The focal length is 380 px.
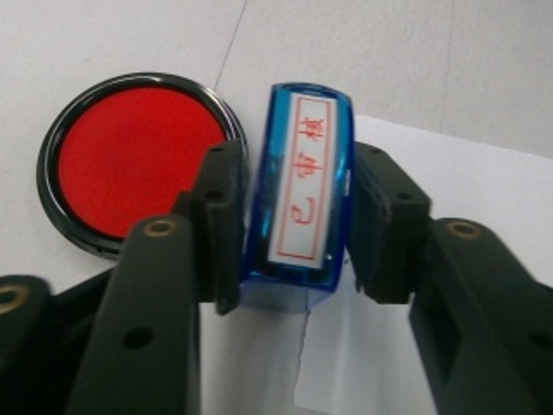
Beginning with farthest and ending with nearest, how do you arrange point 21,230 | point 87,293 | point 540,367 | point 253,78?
1. point 253,78
2. point 21,230
3. point 87,293
4. point 540,367

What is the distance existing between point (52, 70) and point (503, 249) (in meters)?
0.17

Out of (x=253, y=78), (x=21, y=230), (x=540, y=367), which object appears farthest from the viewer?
(x=253, y=78)

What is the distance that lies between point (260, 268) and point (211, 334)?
4.5cm

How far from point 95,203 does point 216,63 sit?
0.253 ft

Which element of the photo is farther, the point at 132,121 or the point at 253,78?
the point at 253,78

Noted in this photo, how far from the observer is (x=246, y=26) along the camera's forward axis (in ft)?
0.53

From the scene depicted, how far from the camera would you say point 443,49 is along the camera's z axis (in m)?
0.17

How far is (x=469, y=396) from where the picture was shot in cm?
5.6

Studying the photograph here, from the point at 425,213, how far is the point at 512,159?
9.7cm

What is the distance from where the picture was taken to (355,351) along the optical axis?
119mm

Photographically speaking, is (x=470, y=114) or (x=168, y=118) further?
(x=470, y=114)

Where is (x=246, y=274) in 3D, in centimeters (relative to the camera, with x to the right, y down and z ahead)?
(-0.7, 1.5, 8.6)

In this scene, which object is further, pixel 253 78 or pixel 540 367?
pixel 253 78

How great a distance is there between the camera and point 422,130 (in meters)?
0.15

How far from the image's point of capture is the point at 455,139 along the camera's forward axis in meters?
0.15

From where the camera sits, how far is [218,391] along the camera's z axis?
113mm

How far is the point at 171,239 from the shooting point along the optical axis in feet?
0.23

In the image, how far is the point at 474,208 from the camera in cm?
14.0

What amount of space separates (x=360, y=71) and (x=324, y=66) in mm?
15

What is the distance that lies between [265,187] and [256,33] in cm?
10.1

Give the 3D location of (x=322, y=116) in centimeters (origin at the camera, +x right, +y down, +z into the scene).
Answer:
(1.2, -2.4, 9.8)

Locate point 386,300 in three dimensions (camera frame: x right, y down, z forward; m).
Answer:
(0.025, 0.021, 0.085)
